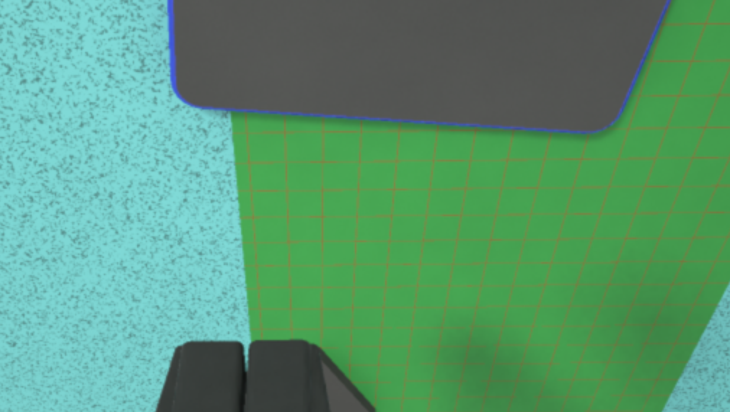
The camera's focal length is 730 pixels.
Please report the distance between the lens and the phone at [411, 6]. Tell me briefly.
Close to 21.9 cm.

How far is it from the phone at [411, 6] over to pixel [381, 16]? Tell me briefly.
About 0.9 cm apart.

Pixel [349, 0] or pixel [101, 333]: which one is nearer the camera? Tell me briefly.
Pixel [349, 0] is closer.

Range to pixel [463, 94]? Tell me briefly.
Looks like 24.1 cm.

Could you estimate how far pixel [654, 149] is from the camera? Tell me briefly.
Its depth is about 27.3 cm.

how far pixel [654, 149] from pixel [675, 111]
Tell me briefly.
Close to 1.6 cm.

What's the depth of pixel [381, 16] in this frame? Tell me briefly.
Looks like 22.1 cm.

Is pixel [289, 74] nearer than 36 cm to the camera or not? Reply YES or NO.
YES

